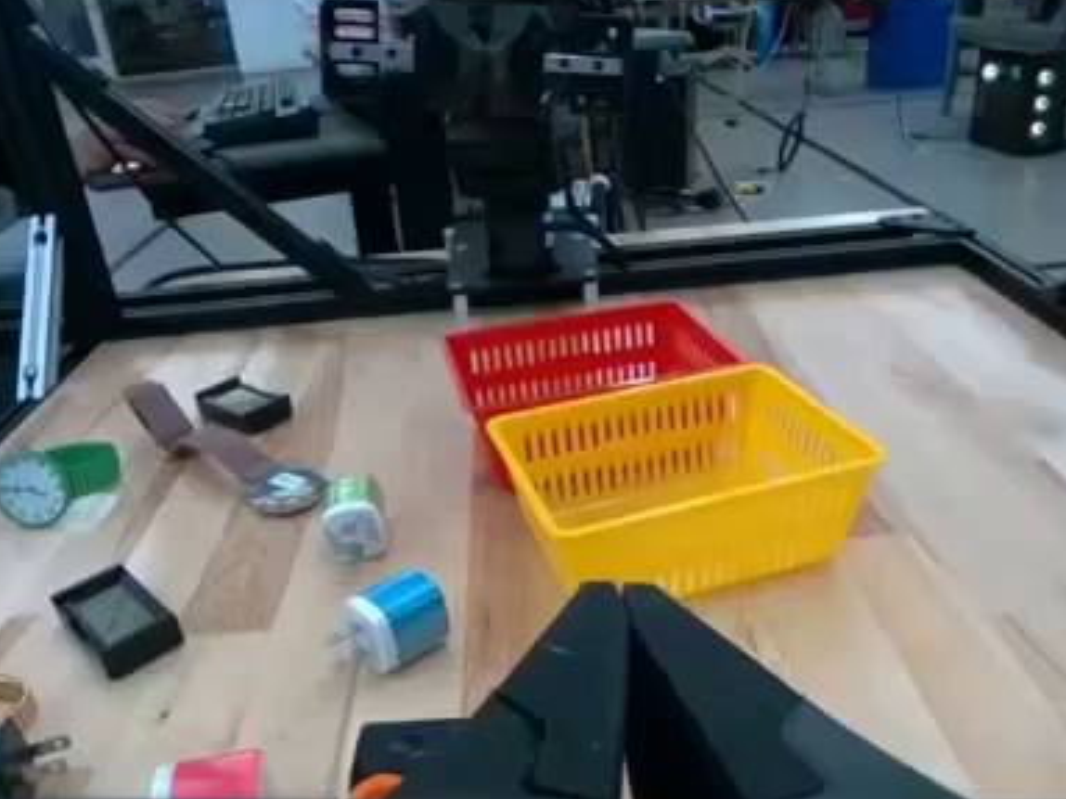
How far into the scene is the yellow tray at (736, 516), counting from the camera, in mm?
368 mm

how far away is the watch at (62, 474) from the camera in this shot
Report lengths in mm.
497 mm

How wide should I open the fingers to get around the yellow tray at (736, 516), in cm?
15.5 cm

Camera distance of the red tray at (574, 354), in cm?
56.6 cm

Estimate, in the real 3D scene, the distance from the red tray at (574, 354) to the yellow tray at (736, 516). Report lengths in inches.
8.8 in

